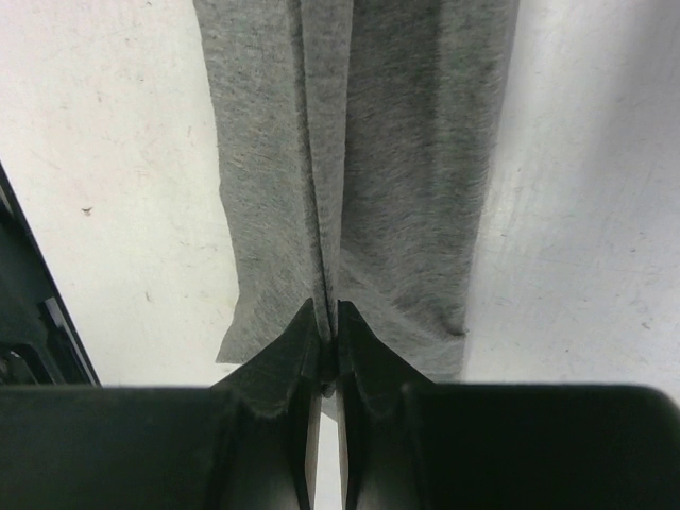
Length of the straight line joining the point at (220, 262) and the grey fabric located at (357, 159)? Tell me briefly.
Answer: I'd say 8.2 cm.
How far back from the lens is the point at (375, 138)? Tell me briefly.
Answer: Roughly 14.9 cm from the viewpoint.
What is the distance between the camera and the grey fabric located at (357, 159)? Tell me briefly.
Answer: 15.5 cm.
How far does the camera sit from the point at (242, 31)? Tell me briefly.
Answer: 13.5 cm.
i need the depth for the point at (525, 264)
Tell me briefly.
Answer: Roughly 16.3 cm from the viewpoint.
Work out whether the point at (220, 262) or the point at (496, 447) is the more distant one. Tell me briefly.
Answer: The point at (220, 262).
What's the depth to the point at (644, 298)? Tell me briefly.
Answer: Close to 16.0 cm.
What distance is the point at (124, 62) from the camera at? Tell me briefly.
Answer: About 15.4 cm from the camera.
